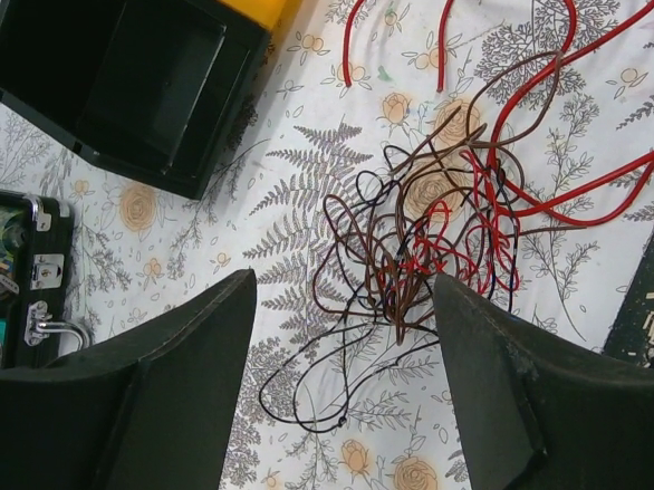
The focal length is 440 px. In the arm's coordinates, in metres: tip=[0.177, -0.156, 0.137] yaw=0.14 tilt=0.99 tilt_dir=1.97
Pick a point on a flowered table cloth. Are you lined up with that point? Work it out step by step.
Flowered table cloth: pixel (152, 248)
Where the gripper would land if lowered straight down: (416, 272)
Offset right in the picture ~ -0.212 m
Offset up in the picture ~ 0.014 m
Picture right, in the arm's axes = (cos(yaw), sin(yaw)) = (cos(0.14), sin(0.14)) = (0.990, 0.140)
Picture up, in the arm's axes = (-sin(yaw), cos(yaw)) = (-0.140, 0.990)
Move = offset right * picture right + offset up * picture up = -0.212 * (0.990, 0.140) + 0.014 * (-0.140, 0.990) = (-0.212, -0.016) m
Goal = tip + move = (0.177, -0.156) + (-0.212, -0.016) = (-0.035, -0.172) m
Distance to move = sqrt((-0.212)**2 + (-0.016)**2) = 0.213 m
Lined up (within 0.02 m)? 0.213 >= 0.02, so no
